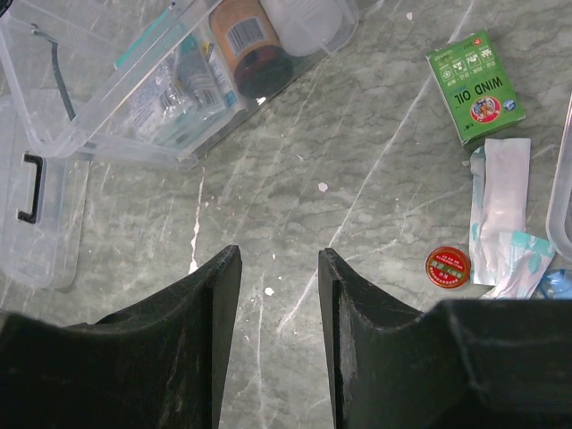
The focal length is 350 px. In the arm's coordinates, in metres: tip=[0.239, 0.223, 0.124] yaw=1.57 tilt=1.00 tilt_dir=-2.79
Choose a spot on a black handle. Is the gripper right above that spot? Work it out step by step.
Black handle: at (30, 218)
Going straight down, the gripper lands at: (364, 240)
Error right in the picture ≈ -0.386 m
Error up in the picture ≈ 0.016 m
Picture right, in the arm's axes = (cos(yaw), sin(yaw)) = (cos(1.57), sin(1.57)) = (0.001, 1.000)
Picture up, in the arm's axes = (-sin(yaw), cos(yaw)) = (-1.000, 0.001)
Move = error right × picture right + error up × picture up = -0.386 × (0.001, 1.000) + 0.016 × (-1.000, 0.001) = (-0.016, -0.386) m
New position = tip + move = (0.239, 0.223) + (-0.016, -0.386) = (0.223, -0.163) m
Distance to move = √((-0.016)² + (-0.386)²) = 0.386 m
Lined up (within 0.02 m)? 0.386 ≥ 0.02, so no
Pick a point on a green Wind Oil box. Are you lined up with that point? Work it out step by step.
Green Wind Oil box: at (479, 96)
Going straight down, the gripper lands at: (364, 240)
Error right in the picture ≈ 0.074 m
Error up in the picture ≈ 0.084 m
Picture right, in the arm's axes = (cos(yaw), sin(yaw)) = (cos(1.57), sin(1.57)) = (0.001, 1.000)
Picture up, in the arm's axes = (-sin(yaw), cos(yaw)) = (-1.000, 0.001)
Move = error right × picture right + error up × picture up = 0.074 × (0.001, 1.000) + 0.084 × (-1.000, 0.001) = (-0.084, 0.074) m
New position = tip + move = (0.239, 0.223) + (-0.084, 0.074) = (0.155, 0.297) m
Distance to move = √((-0.084)² + 0.074²) = 0.112 m
Lined up (within 0.02 m)? 0.112 ≥ 0.02, so no
